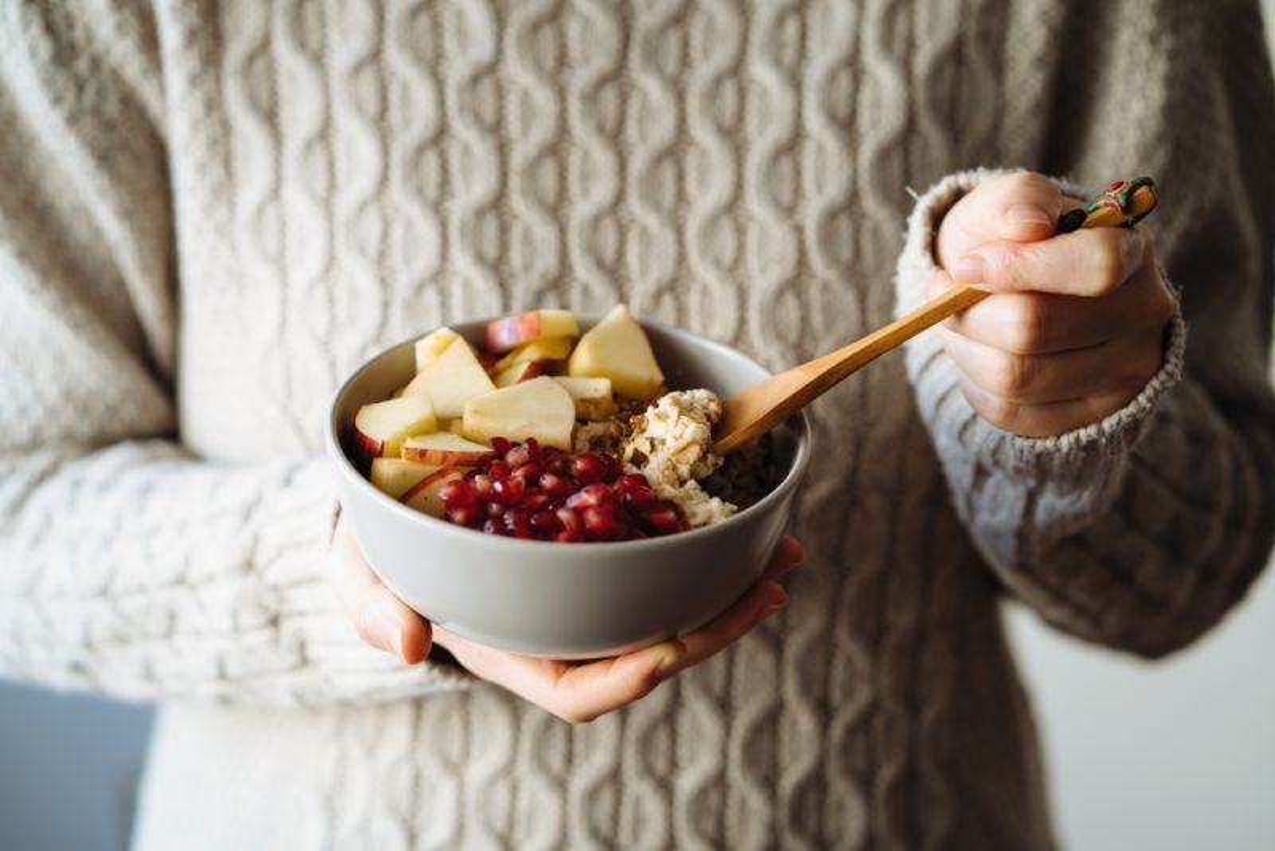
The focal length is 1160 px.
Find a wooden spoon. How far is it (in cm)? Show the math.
Position in the image: (882, 340)
Opposite edges: (713, 445), (1153, 184)
Apparent size = √((1153 - 713)² + (445 - 184)²) = 512 px
Real size ≈ 17.1 cm
Distance = focal length × real size / apparent size = 1160 × 17.1 / 512 = 38.7 cm
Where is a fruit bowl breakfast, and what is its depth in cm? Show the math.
Position in the image: (561, 478)
Opposite edges: (332, 454), (786, 507)
Apparent size = √((786 - 332)² + (507 - 454)²) = 457 px
Real size ≈ 14.5 cm
Distance = focal length × real size / apparent size = 1160 × 14.5 / 457 = 36.8 cm
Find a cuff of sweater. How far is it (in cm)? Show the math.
Position in the image: (966, 424)
Opposite edges: (902, 252), (1113, 485)
Apparent size = √((1113 - 902)² + (485 - 252)²) = 314 px
Real size ≈ 11.9 cm
Distance = focal length × real size / apparent size = 1160 × 11.9 / 314 = 44.0 cm
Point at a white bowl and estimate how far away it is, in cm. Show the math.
Position in the image: (552, 571)
Opposite edges: (356, 533), (781, 533)
Apparent size = 781 - 356 = 425 px
Real size ≈ 12.9 cm
Distance = focal length × real size / apparent size = 1160 × 12.9 / 425 = 35.2 cm
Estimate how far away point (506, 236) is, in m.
0.532
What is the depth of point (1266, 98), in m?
0.562
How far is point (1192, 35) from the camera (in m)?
0.527
